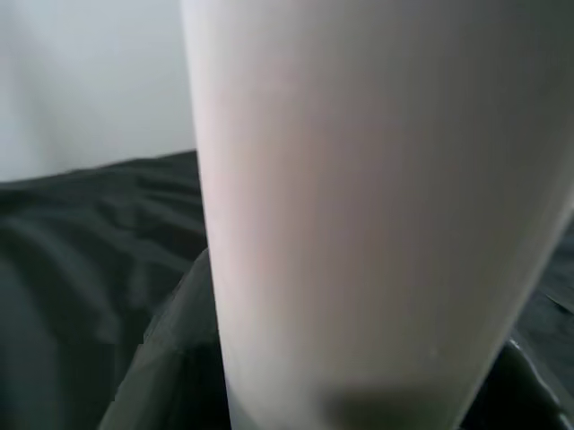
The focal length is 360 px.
Distance of the leg at (x=360, y=225) from the lens? A rough figure will do. Tell me briefly.
Estimated at 4 centimetres.
What is the depth value of the surface at (x=350, y=352)? A rough figure will do. Tell me briefly.
The camera is 5 centimetres from the surface at (x=350, y=352).
What's the distance from my viewpoint to the surface at (x=348, y=239)? A rough figure will do. Tell me briefly.
Estimated at 5 centimetres.
How far is the surface at (x=158, y=399) from where the picture was taken? A rough figure will do. Tell me briefly.
Roughly 5 centimetres from the viewpoint.
Can you tell how far the surface at (x=408, y=25) is from the camera? A rough figure will do. Tell me briefly.
4 centimetres from the camera.
Estimate depth: the surface at (x=418, y=254). A rough figure will do. Tell me briefly.
Estimated at 5 centimetres.
